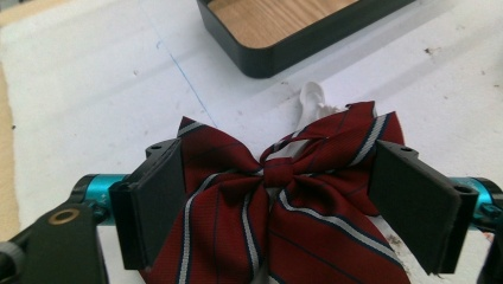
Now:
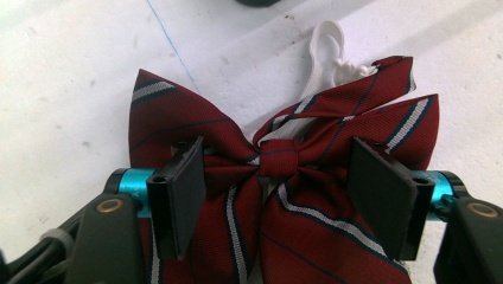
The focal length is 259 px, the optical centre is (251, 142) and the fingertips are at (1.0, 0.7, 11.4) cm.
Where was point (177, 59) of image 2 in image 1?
[206, 114]
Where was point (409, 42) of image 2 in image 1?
[374, 92]
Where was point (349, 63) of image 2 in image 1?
[328, 105]
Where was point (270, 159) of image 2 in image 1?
[271, 170]
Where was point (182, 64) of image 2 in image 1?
[209, 117]
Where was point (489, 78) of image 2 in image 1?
[441, 112]
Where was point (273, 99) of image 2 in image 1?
[276, 136]
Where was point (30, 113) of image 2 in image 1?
[100, 154]
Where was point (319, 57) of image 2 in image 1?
[308, 106]
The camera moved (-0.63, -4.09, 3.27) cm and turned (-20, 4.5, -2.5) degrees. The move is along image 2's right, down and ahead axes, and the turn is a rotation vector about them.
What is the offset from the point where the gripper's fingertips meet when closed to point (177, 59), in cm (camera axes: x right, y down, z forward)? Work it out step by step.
In image 1: (206, 114)
Lens distortion: small
Corrected for the turn = (206, 114) rotated by (20, -4.5, 2.5) degrees = (182, 10)
Disparity in y = 10 - 59 = -49 px
Pixels from centre = 10 - 142 = -132 px
Depth = (focal length × move down - pixels from centre × move ahead) / disparity = (259 × (-4.09) - (-132) × 3.27) / (-49) = (-1059.31 - (-431.64)) / (-49) = -627.67 / (-49) = 12.8 cm
Right of the camera = (x - centre x) × depth / focal length = (177 - 251) × 12.8 / 259 = -3.7 cm
Down from the camera = (y - centre y) × depth / focal length = (59 - 142) × 12.8 / 259 = -4.1 cm
From the fingertips = (right, down, depth) - fingertips = (-3.7, -4.1, 12.8) - (1.0, 0.7, 11.4) = (-4.7, -4.8, 1.4) cm
Between the fingers? no
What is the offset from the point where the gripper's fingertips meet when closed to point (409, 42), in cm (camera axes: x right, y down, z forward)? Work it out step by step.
In image 1: (374, 92)
Lens distortion: small
Corrected for the turn = (374, 92) rotated by (20, -4.5, 2.5) degrees = (369, -3)
Disparity in y = -3 - 42 = -45 px
Pixels from centre = -3 - 142 = -145 px
Depth = (focal length × move down - pixels from centre × move ahead) / disparity = (259 × (-4.09) - (-145) × 3.27) / (-45) = (-1059.31 - (-474.15)) / (-45) = -585.16 / (-45) = 13.0 cm
Right of the camera = (x - centre x) × depth / focal length = (409 - 251) × 13.0 / 259 = 7.9 cm
Down from the camera = (y - centre y) × depth / focal length = (42 - 142) × 13.0 / 259 = -5.0 cm
From the fingertips = (right, down, depth) - fingertips = (7.9, -5.0, 13.0) - (1.0, 0.7, 11.4) = (6.9, -5.7, 1.6) cm
Between the fingers? no
